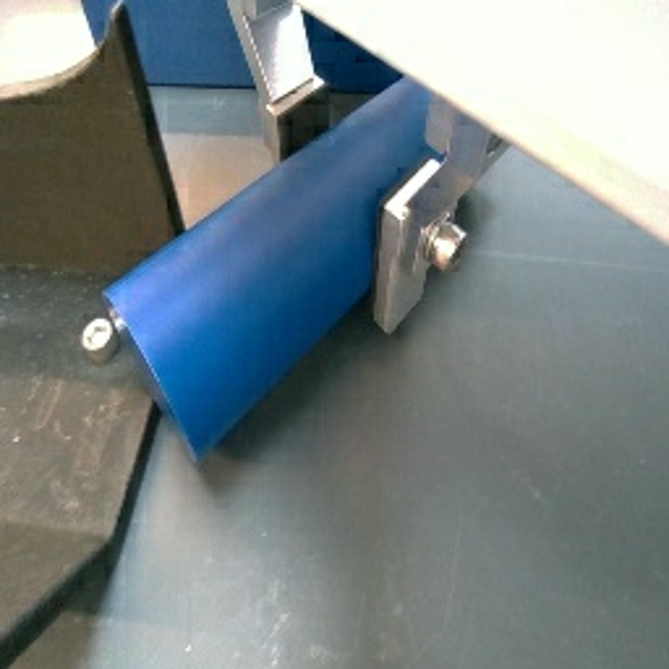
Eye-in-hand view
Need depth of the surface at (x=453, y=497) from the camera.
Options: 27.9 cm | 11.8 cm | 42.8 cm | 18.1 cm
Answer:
11.8 cm
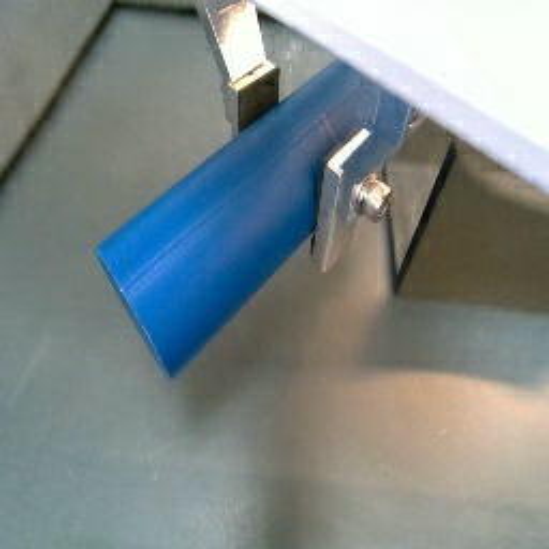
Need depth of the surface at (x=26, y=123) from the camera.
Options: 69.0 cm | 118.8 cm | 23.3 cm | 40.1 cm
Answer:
23.3 cm
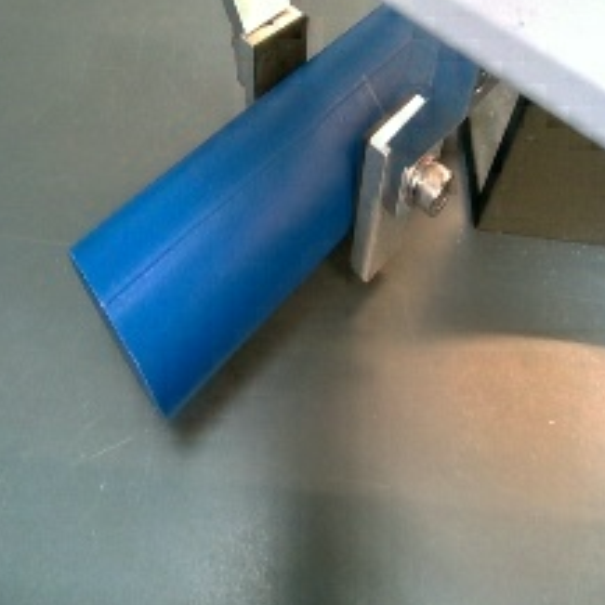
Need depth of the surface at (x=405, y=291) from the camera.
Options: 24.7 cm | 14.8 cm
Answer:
14.8 cm
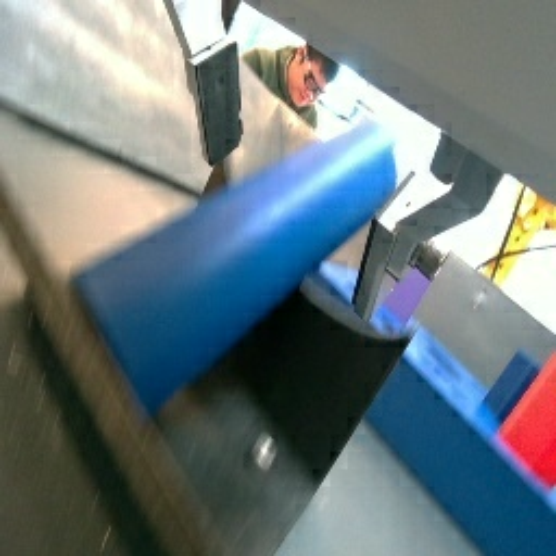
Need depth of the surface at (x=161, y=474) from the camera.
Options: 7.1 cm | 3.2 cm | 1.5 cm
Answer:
7.1 cm
